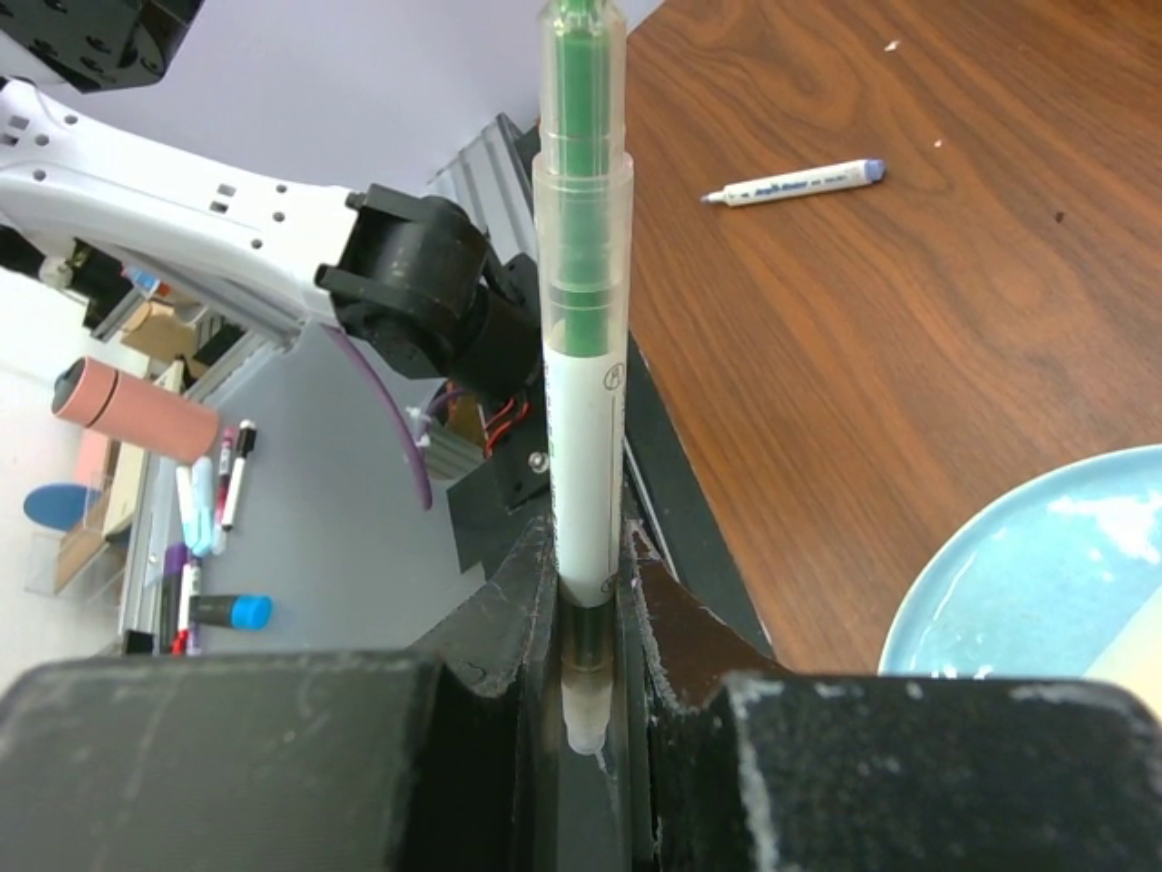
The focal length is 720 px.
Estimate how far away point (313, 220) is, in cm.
37.2
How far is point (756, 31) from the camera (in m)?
0.489
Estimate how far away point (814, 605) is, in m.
0.317
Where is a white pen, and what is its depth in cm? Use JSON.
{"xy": [854, 173], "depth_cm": 38.1}
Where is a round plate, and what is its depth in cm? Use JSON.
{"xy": [1046, 580], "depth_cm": 26.0}
